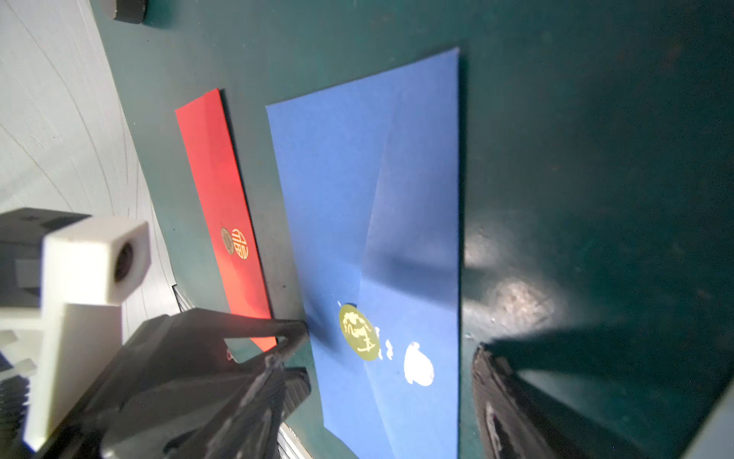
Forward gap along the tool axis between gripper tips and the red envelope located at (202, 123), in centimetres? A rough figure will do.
15 cm
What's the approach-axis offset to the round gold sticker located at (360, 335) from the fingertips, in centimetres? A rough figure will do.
4 cm
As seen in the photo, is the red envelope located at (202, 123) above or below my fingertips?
Above
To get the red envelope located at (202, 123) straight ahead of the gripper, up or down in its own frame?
Up
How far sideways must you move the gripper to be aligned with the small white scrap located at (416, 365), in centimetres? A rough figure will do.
Right: 2 cm
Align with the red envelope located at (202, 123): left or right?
Left
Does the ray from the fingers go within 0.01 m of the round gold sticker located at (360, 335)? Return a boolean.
False
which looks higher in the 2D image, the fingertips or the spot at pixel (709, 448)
The fingertips
